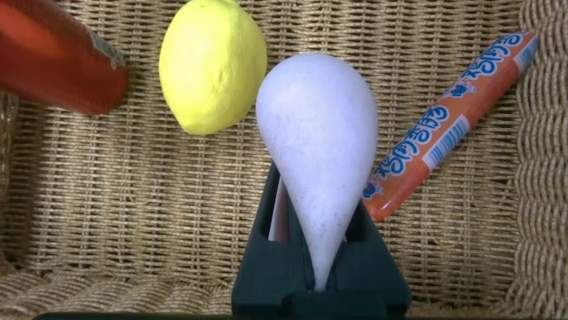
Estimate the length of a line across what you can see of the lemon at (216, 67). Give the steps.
Actual size ~ 6.6 cm
Endpoints: (158, 67), (266, 67)
Size in the image = 266 - 158 = 108 px
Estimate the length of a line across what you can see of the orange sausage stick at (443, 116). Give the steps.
Actual size ~ 2.9 cm
Endpoints: (431, 105), (465, 136)
Size in the image = sqrt((465 - 431)**2 + (136 - 105)**2) = 46 px
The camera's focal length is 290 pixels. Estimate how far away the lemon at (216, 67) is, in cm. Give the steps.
Depth = focal length * actual size / size in the image = 290 * 6.6 / 108 = 17.7 cm
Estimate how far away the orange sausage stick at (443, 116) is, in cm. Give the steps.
Depth = focal length * actual size / size in the image = 290 * 2.9 / 46 = 18.3 cm
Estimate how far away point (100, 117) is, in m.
0.222
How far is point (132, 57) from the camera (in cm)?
22.3
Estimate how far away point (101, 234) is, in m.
0.218
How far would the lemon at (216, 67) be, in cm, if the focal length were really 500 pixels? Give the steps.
Depth = focal length * actual size / size in the image = 500 * 6.6 / 108 = 30.6 cm
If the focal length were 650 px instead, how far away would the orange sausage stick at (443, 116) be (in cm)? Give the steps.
Depth = focal length * actual size / size in the image = 650 * 2.9 / 46 = 41.0 cm
